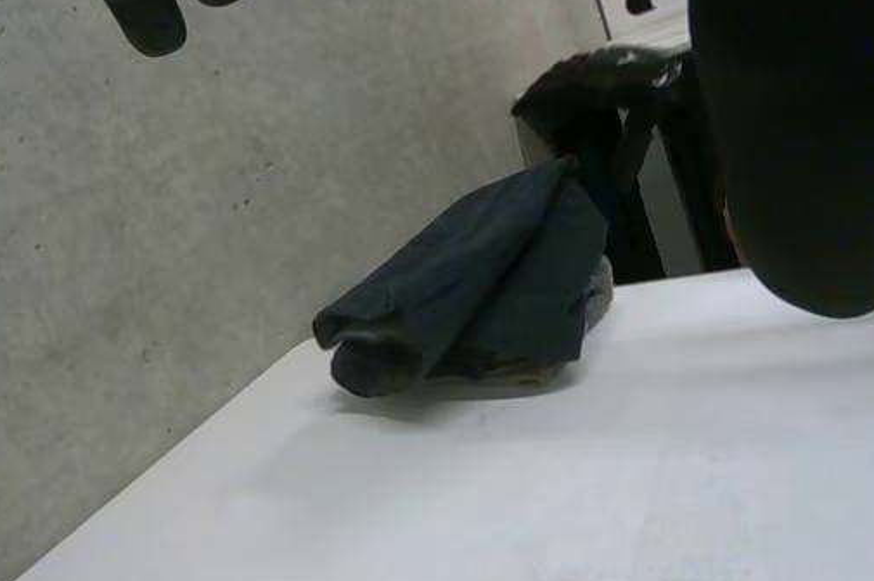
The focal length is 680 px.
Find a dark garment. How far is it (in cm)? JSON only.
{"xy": [485, 289], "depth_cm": 54.9}
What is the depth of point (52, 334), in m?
0.672
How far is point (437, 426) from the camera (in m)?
0.580
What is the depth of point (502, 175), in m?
1.620
